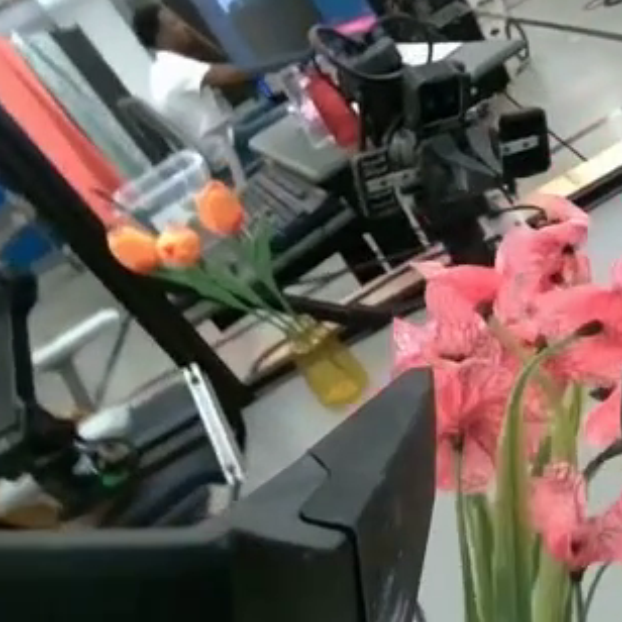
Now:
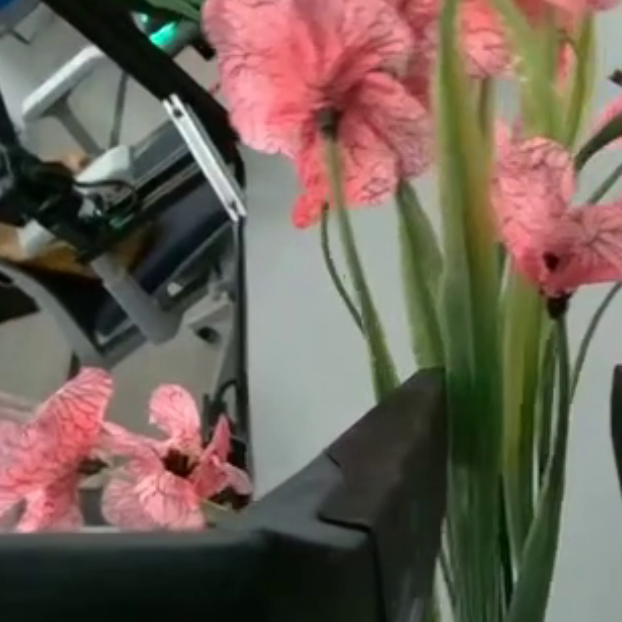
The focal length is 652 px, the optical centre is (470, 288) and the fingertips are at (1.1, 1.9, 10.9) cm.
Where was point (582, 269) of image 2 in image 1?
[593, 552]
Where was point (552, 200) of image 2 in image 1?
[577, 509]
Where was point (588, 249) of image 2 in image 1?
[597, 540]
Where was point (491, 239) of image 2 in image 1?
[528, 528]
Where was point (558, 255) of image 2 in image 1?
[579, 543]
